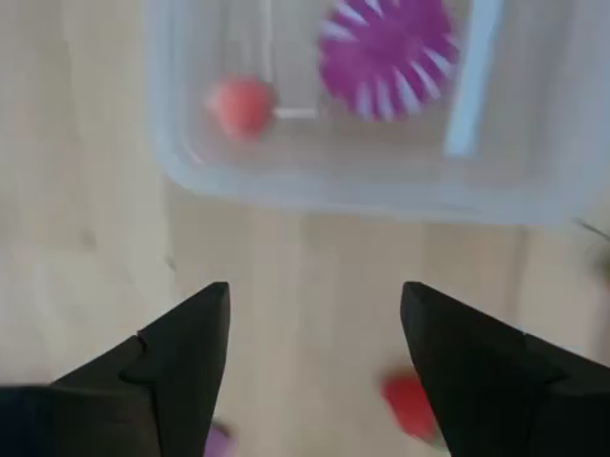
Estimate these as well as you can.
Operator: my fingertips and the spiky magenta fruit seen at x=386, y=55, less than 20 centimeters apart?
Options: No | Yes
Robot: Yes
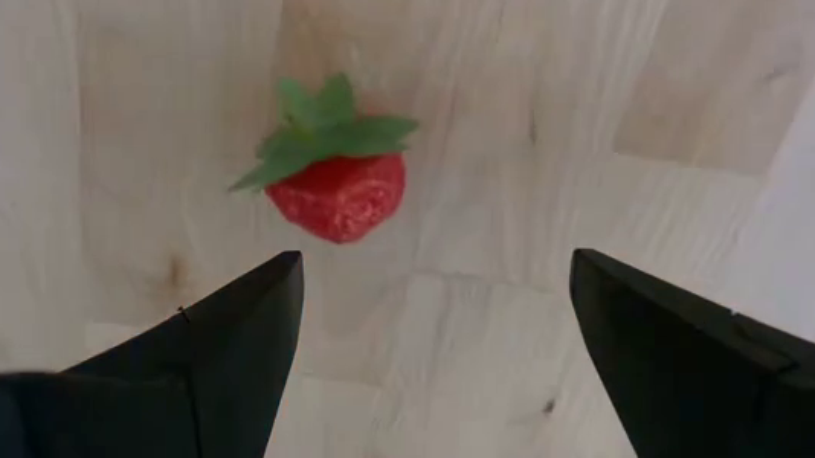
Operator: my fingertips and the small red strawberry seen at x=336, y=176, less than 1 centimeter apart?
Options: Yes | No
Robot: No
